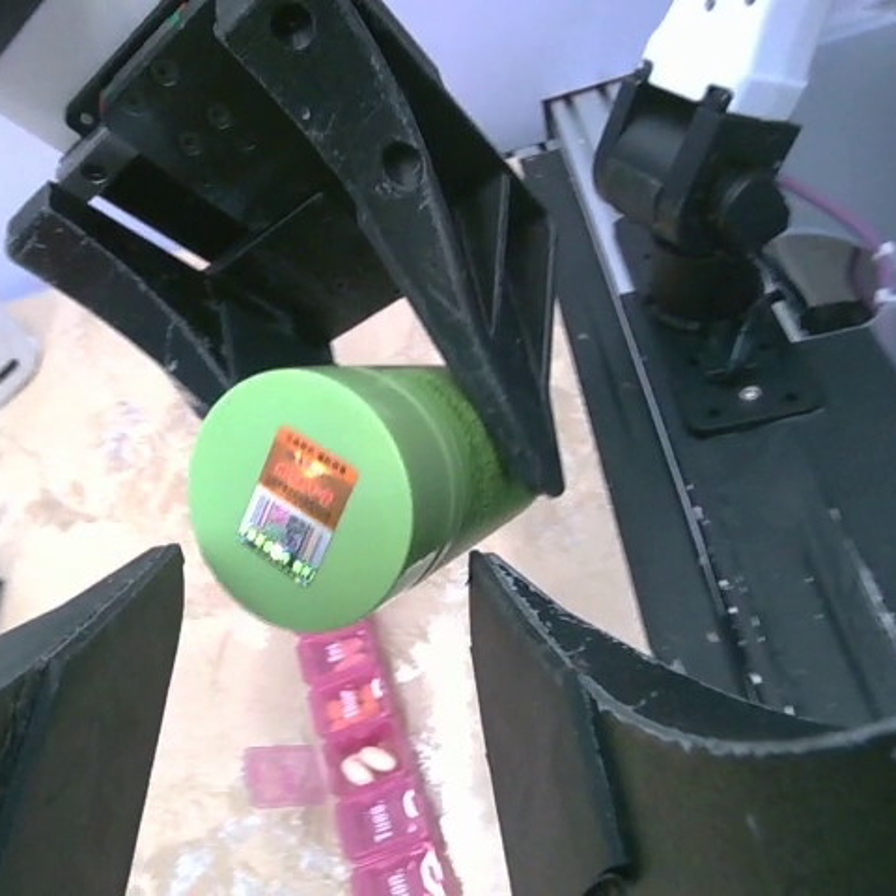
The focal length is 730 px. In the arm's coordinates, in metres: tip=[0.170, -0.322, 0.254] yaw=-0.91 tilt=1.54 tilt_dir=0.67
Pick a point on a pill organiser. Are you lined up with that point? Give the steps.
Pill organiser: pixel (387, 829)
Going straight down, the gripper lands at: (324, 573)
Gap right in the image ≈ -0.059 m (as if seen from straight overhead; perspective puts the point's pixel right of the landing spot)
Gap up in the image ≈ 0.001 m
Image right, in the arm's axes = (cos(yaw), sin(yaw)) = (cos(-0.91), sin(-0.91)) = (0.614, -0.790)
Image up, in the arm's axes = (-sin(yaw), cos(yaw)) = (0.790, 0.614)
Move = gap right · image right + gap up · image up = -0.059 · (0.614, -0.790) + 0.001 · (0.790, 0.614) = (-0.035, 0.047) m
New position = tip + move = (0.170, -0.322) + (-0.035, 0.047) = (0.135, -0.275) m
Distance to move = √((-0.035)² + 0.047²) = 0.059 m
Lined up (within 0.02 m)? 0.059 ≥ 0.02, so no
